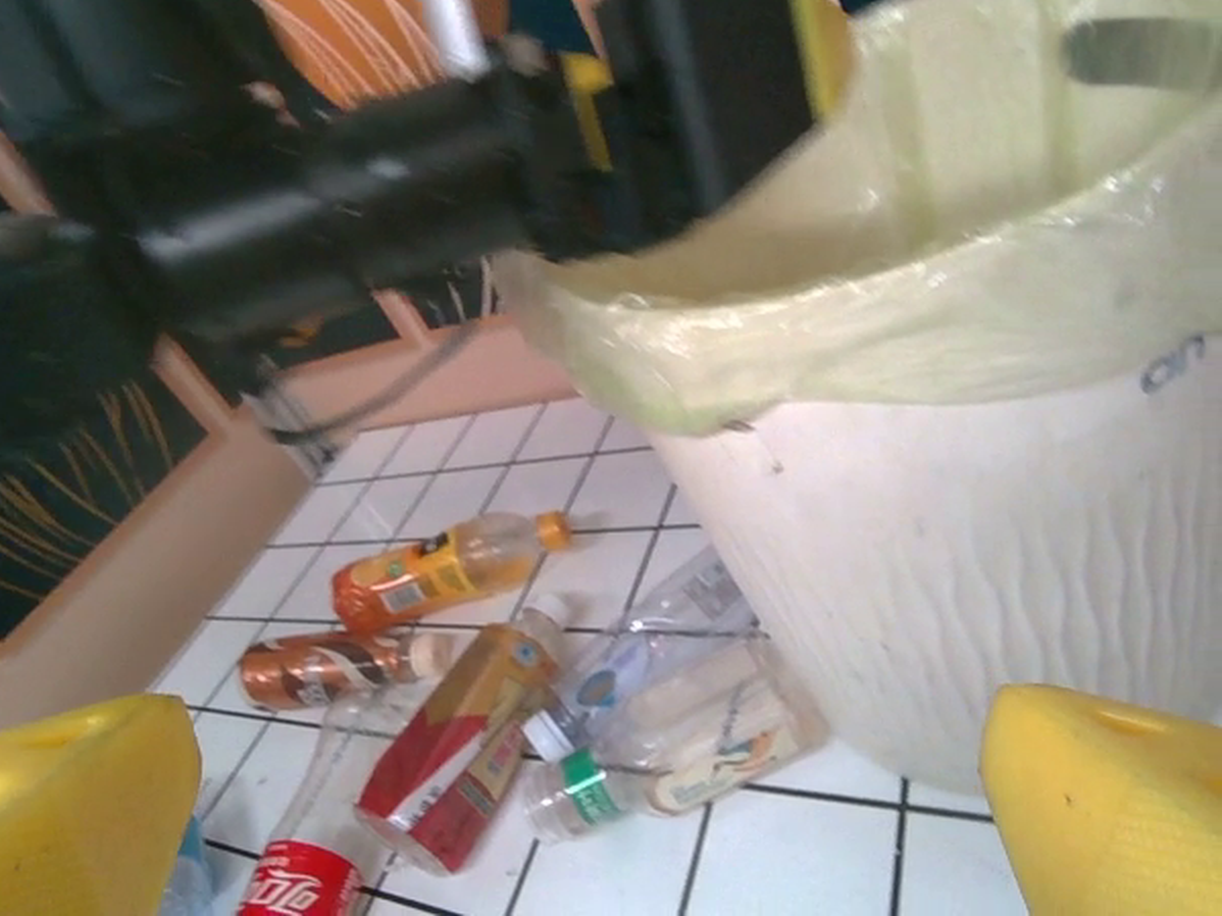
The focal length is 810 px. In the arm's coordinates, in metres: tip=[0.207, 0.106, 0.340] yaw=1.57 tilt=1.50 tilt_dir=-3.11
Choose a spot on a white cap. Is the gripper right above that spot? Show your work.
White cap: pixel (543, 733)
Where the gripper would land: below the image
Gap right in the image ≈ -0.156 m
Gap up in the image ≈ 0.256 m
Image right, in the arm's axes = (cos(yaw), sin(yaw)) = (cos(1.57), sin(1.57)) = (0.001, 1.000)
Image up, in the arm's axes = (-sin(yaw), cos(yaw)) = (-1.000, 0.001)
Move = gap right × image right + gap up × image up = -0.156 × (0.001, 1.000) + 0.256 × (-1.000, 0.001) = (-0.256, -0.156) m
Goal = tip + move = (0.207, 0.106) + (-0.256, -0.156) = (-0.049, -0.050) m
Distance to move = √((-0.256)² + (-0.156)²) = 0.300 m
Lined up (within 0.02 m)? 0.300 ≥ 0.02, so no
